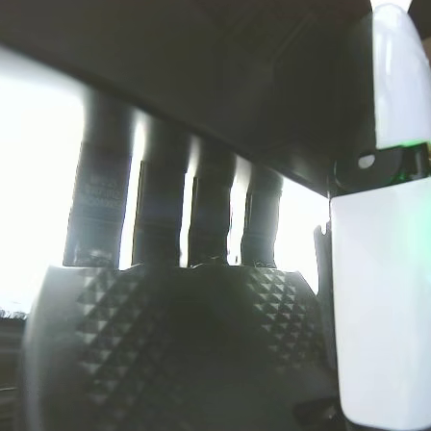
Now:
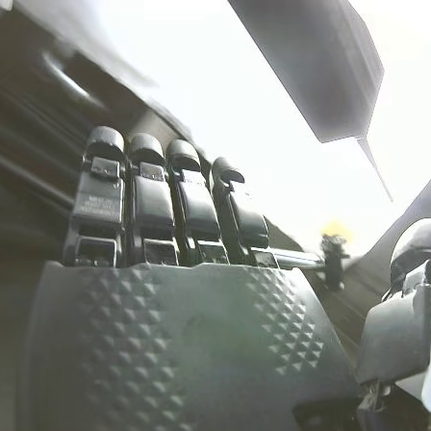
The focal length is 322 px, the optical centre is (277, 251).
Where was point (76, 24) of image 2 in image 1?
out of view
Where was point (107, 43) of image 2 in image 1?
out of view
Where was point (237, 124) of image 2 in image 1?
[11, 242]
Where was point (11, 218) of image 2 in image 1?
out of view
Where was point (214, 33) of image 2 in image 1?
out of view
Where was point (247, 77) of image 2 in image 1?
out of view
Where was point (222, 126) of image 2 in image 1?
out of view
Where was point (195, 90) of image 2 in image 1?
out of view
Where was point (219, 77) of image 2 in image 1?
out of view
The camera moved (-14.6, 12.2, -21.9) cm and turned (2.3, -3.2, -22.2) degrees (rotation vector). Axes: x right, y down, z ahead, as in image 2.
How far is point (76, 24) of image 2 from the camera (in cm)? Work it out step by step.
Same point in image 1: out of view, so can't triangulate
Estimated depth: about 37.3 cm
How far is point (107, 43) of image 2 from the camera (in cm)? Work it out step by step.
Same point in image 1: out of view, so can't triangulate
Estimated depth: about 39.6 cm
